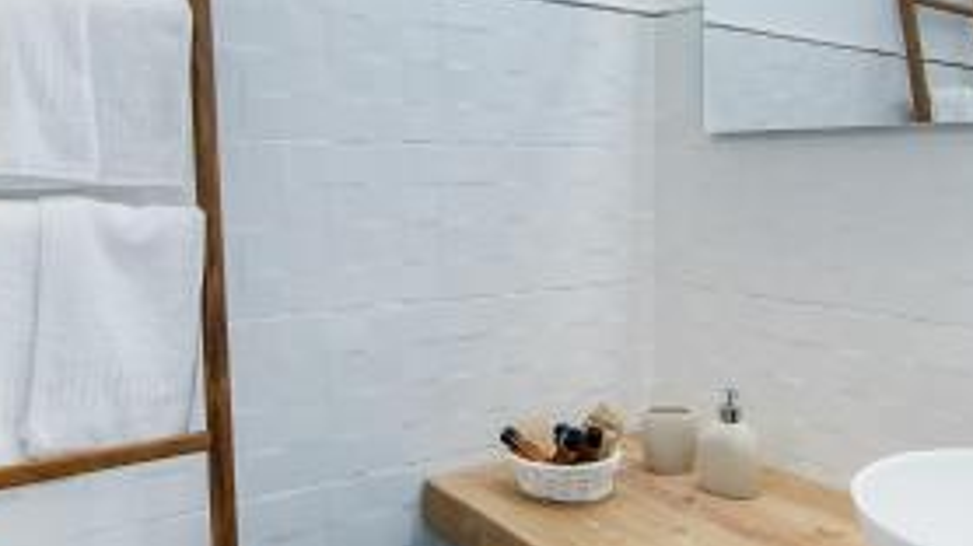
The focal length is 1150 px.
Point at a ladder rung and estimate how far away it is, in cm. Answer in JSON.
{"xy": [8, 477], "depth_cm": 135.1}
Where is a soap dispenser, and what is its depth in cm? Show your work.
Pixel: (729, 453)
Opposite edges: (726, 390), (729, 495)
Apparent size = sqrt((729 - 726)^2 + (495 - 390)^2) = 105 px
Physical size ≈ 15.9 cm
Distance from the camera = focal length * physical size / apparent size = 1150 * 15.9 / 105 = 174.1 cm
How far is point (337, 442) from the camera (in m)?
1.74
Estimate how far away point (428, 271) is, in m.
1.84
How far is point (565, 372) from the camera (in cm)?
202.0
